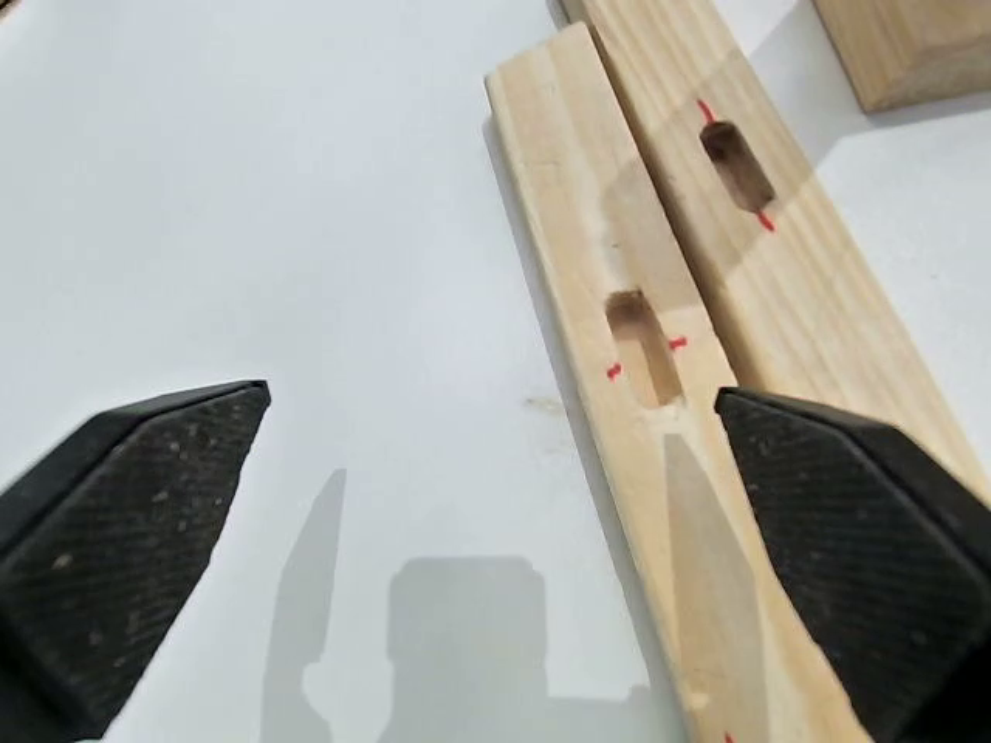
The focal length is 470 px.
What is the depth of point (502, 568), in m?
0.14
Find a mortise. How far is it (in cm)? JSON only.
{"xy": [641, 347], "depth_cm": 13.2}
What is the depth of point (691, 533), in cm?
11.5
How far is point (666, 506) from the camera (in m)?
0.12
